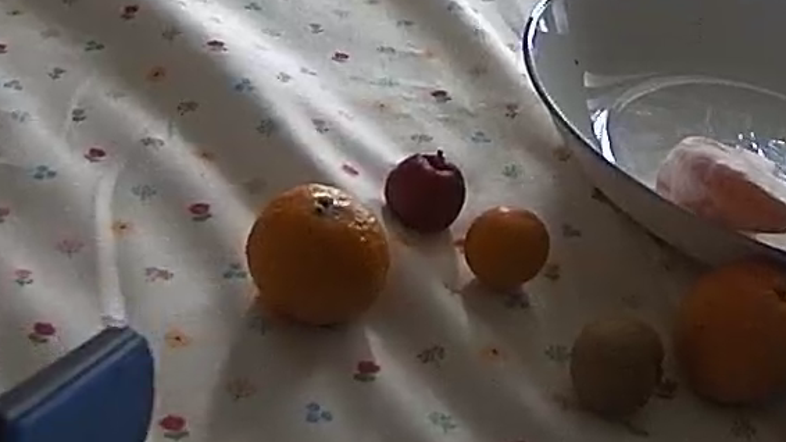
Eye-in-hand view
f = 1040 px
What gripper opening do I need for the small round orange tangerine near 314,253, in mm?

~38 mm.

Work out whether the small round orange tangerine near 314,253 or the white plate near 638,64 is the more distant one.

The white plate.

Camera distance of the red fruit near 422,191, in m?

~0.322 m.

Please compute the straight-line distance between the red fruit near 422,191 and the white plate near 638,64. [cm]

~13.9 cm.

